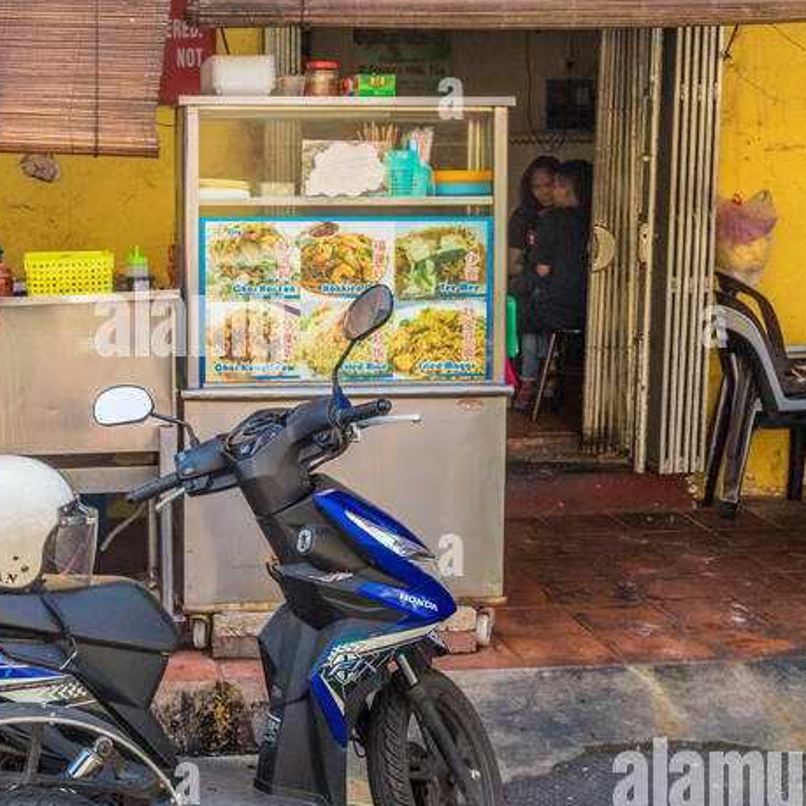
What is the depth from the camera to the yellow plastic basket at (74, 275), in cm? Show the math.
Edges: (25, 274), (113, 272)
Physical span across the line of sight: about 35.2 cm
Span in pixels = sqrt((113 - 25)^2 + (274 - 272)^2) = 88 px
Focal length: about 1550 px
Distance = focal length * physical span / span in pixels = 1550 * 35.2 / 88 = 620.0 cm
